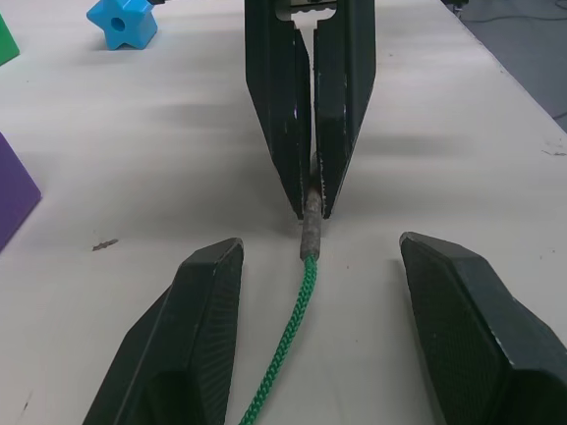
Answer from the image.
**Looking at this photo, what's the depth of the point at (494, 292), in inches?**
~2.5 in

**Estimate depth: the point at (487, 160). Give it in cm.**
~13.7 cm

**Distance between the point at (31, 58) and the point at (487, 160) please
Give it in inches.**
~9.5 in

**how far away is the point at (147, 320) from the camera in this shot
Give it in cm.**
~6.6 cm

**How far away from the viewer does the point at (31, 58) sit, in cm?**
~22.0 cm

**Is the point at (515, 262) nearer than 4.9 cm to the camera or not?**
no

